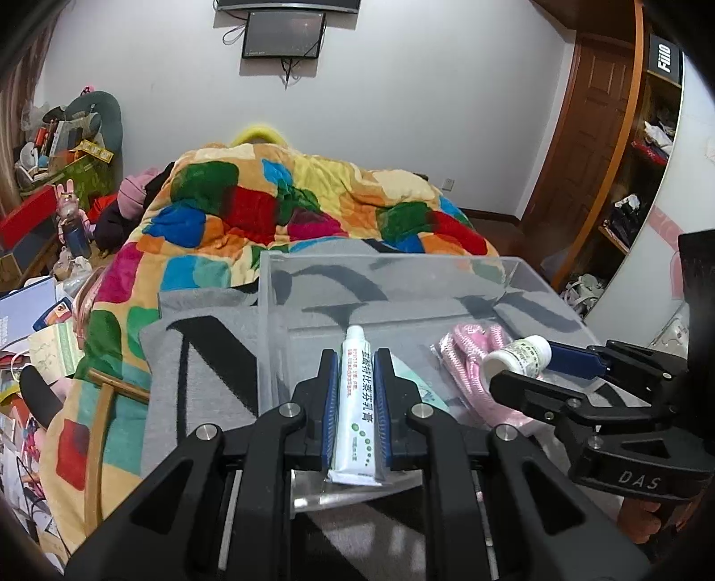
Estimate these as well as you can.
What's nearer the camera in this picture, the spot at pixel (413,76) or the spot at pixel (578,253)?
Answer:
the spot at pixel (578,253)
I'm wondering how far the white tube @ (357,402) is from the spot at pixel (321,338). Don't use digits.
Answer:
five inches
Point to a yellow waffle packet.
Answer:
no yellow waffle packet in view
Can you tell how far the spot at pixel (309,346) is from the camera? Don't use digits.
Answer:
nine inches
